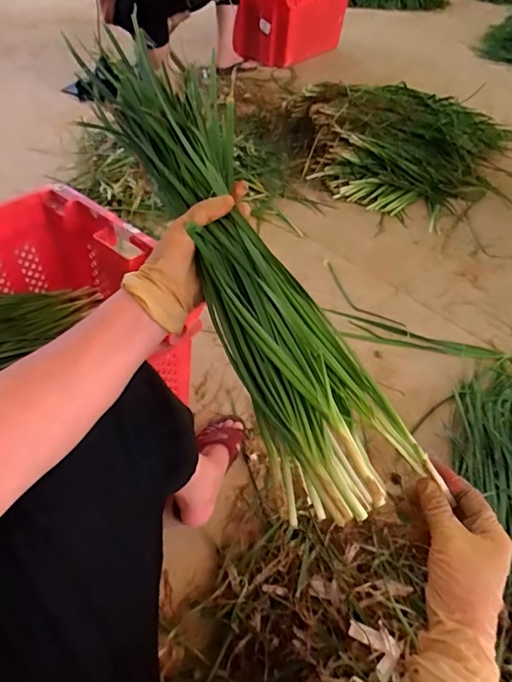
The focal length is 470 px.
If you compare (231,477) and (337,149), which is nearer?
(231,477)

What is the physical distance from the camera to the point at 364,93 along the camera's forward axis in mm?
1482

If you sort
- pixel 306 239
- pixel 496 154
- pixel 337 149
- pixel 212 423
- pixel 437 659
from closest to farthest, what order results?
1. pixel 437 659
2. pixel 212 423
3. pixel 306 239
4. pixel 337 149
5. pixel 496 154

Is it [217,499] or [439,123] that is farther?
[439,123]

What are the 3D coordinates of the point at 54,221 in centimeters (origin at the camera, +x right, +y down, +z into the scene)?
(-34.8, -20.7, 81.5)

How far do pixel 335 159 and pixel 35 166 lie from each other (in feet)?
3.056

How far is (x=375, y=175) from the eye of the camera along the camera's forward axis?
4.790 ft

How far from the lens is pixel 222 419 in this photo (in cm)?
87.7

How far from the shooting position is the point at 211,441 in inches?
31.60

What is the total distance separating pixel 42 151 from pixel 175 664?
1.489 meters

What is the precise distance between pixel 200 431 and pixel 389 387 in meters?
0.402

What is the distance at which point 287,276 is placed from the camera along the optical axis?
41.2 centimetres

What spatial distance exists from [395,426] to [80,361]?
259 mm

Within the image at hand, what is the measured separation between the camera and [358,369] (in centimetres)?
39.4

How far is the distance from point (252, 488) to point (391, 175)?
3.576 ft

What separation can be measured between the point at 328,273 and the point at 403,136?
608 millimetres

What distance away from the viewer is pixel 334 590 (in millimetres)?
675

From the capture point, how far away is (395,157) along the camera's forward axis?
4.779 feet

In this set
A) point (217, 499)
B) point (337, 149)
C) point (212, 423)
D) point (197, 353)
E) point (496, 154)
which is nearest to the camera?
point (217, 499)

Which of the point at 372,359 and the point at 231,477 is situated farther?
the point at 372,359

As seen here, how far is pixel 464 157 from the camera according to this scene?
1521 millimetres

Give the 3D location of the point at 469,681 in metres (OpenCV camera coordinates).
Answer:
(0.134, 0.213, 0.298)

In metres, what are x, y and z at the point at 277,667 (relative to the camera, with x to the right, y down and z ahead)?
(0.027, 0.412, 0.599)
